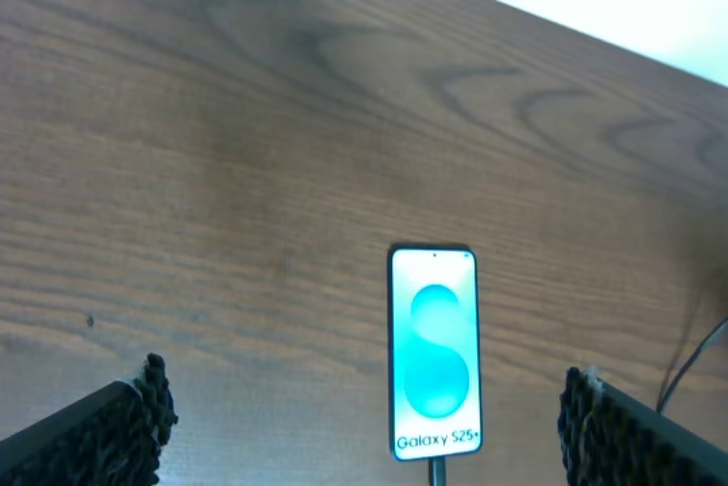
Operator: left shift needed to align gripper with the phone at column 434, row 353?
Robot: No
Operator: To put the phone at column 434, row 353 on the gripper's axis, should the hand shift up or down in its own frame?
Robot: Down
